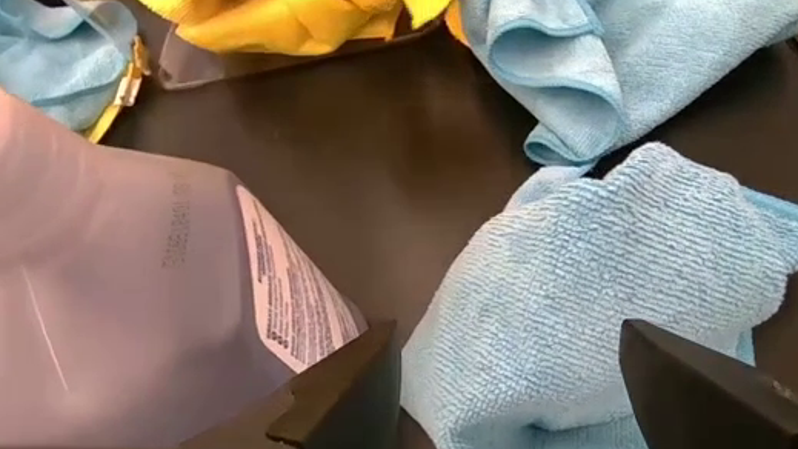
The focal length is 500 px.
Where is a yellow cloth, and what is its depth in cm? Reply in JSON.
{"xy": [292, 19], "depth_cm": 33.0}
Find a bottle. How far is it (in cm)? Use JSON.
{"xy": [156, 306], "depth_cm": 12.1}
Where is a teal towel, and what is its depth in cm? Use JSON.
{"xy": [657, 245], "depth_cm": 15.8}
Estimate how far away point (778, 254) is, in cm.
15.9
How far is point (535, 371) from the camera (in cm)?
15.9
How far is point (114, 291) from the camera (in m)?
0.119
